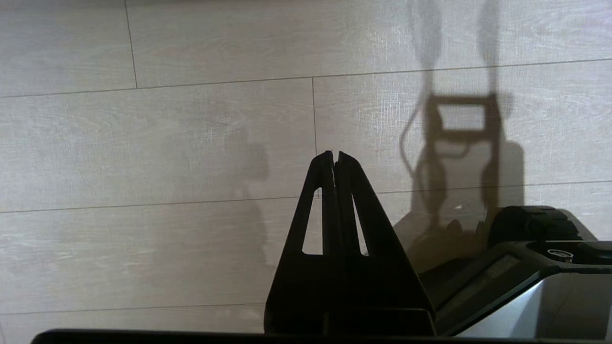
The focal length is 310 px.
Relative to the spot at (476, 278), the spot at (315, 13) is further back by 13.3 cm.
As far as I can tell, the spot at (269, 108) is 50.8 cm from the camera.
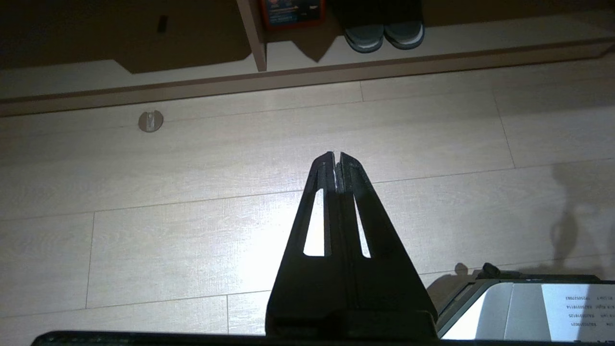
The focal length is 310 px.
As far as I can tell, the spot at (71, 81) is 68.1 cm from the camera.
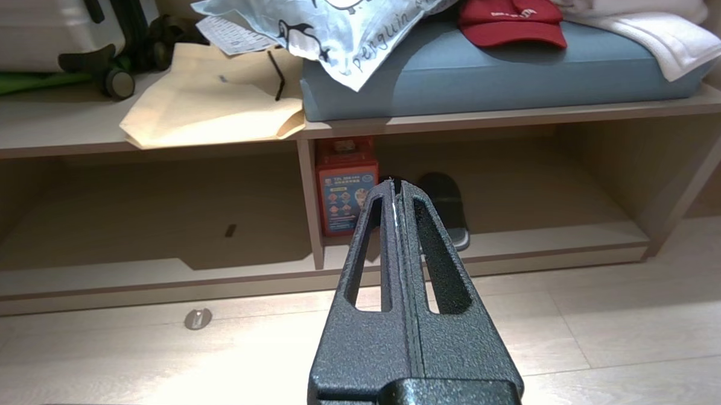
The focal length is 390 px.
As far as I can tell, the spot at (581, 185) is 108.8 cm from the camera.
